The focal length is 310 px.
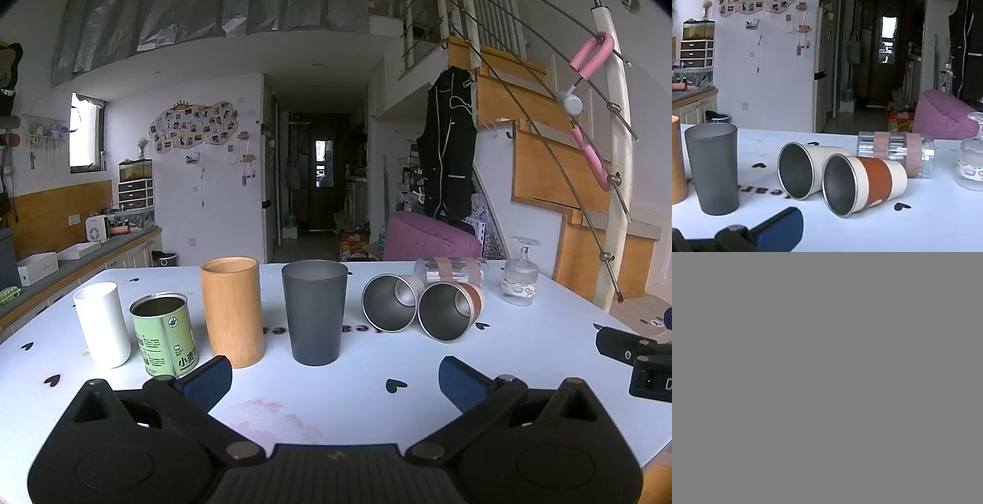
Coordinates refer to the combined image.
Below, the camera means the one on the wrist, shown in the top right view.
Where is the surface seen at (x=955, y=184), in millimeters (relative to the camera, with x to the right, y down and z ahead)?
(212, 100, 488)

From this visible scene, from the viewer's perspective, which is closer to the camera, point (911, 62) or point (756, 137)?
point (756, 137)

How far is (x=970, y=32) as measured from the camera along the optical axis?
1092mm

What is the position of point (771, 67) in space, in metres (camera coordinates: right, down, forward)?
(-0.569, -0.566, 3.040)

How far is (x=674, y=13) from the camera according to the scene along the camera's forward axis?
304.7cm

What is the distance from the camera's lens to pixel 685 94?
2.630 metres

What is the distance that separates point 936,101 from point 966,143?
2.736 feet

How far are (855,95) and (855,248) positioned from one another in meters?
4.362

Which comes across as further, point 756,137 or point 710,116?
point 710,116

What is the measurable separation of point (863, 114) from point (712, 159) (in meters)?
3.977

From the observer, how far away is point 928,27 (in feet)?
8.861

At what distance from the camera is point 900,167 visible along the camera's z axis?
433 millimetres

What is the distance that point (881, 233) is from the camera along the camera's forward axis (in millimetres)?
364

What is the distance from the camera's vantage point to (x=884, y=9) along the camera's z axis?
4.426 m

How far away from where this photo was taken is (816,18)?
286.3 centimetres

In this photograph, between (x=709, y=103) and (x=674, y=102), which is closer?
(x=674, y=102)

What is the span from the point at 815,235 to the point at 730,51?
3.015 meters

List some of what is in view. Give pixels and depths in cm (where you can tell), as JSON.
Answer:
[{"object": "upturned glass", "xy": [978, 155]}, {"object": "table", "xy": [942, 244], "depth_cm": 33.1}, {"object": "brown-banded cup", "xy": [862, 183], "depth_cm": 37.5}, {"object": "clear tumbler", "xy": [896, 153]}, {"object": "cream cup", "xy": [807, 170], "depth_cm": 45.6}]
